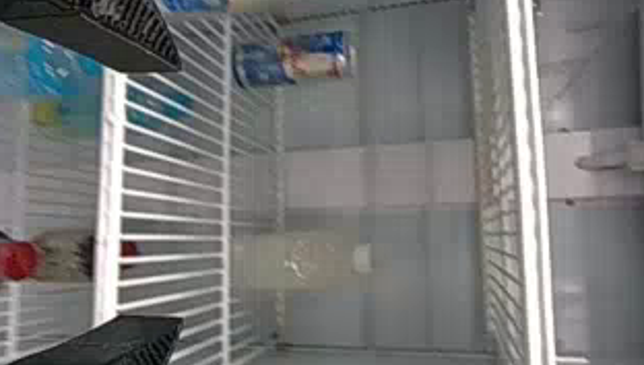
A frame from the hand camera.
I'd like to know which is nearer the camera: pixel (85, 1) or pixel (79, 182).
pixel (85, 1)

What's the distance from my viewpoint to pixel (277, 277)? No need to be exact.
0.47m

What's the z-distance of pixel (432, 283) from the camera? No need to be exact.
0.60m

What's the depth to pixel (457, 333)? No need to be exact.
0.58m

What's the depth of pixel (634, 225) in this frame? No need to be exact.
0.52m

